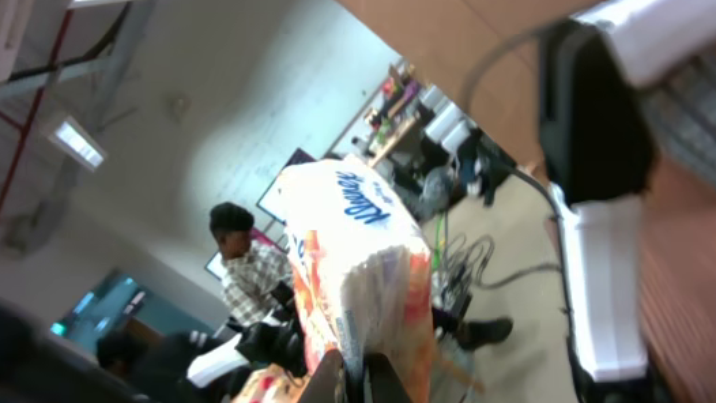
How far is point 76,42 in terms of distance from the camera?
395.5 centimetres

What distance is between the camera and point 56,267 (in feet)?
15.974

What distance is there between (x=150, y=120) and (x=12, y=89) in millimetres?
1108

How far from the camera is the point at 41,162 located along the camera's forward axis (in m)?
4.595

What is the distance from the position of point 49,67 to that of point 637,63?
4.739 metres

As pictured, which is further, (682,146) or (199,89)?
(199,89)

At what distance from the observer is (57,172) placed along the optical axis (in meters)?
4.798

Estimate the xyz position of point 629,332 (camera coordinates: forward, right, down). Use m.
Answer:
(0.391, 0.246, 0.119)

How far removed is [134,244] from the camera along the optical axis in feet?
16.987

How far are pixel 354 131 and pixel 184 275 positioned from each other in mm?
2742

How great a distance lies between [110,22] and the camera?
4.106m

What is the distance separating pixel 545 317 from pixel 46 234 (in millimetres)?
5251

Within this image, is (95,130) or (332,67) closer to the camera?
(332,67)

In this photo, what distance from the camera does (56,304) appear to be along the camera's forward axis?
15.600ft

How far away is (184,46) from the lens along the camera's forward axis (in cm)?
414.0

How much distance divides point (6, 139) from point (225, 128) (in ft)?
6.546

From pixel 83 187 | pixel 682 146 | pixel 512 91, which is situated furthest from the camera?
pixel 83 187

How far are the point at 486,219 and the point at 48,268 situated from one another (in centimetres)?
472.8

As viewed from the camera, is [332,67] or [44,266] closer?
[332,67]

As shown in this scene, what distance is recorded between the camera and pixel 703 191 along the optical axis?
0.672 m

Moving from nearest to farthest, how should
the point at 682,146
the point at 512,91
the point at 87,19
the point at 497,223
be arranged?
the point at 682,146
the point at 512,91
the point at 497,223
the point at 87,19

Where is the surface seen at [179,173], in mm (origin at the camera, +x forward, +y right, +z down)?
(4682, -1888, -293)

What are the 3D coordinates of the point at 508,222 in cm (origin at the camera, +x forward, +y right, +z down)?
(261.4, 89.7, 12.6)
